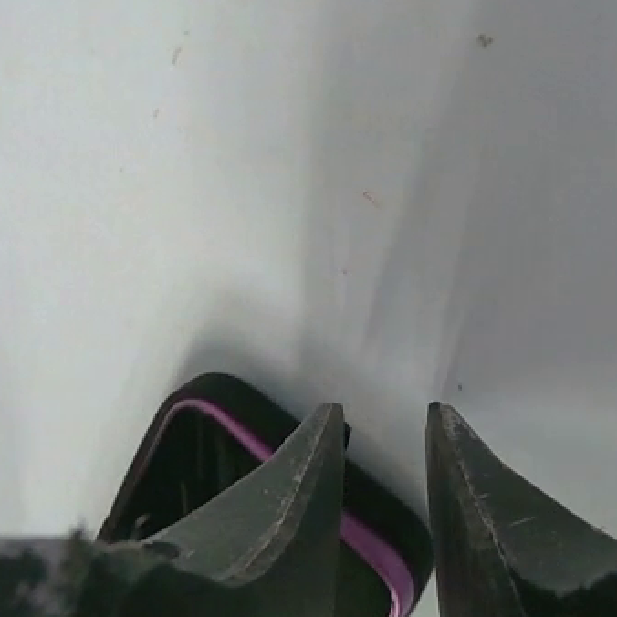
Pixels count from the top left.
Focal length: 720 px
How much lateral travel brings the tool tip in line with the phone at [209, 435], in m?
0.041 meters left or so.
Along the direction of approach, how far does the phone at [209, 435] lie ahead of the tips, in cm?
Still 0.7 centimeters.
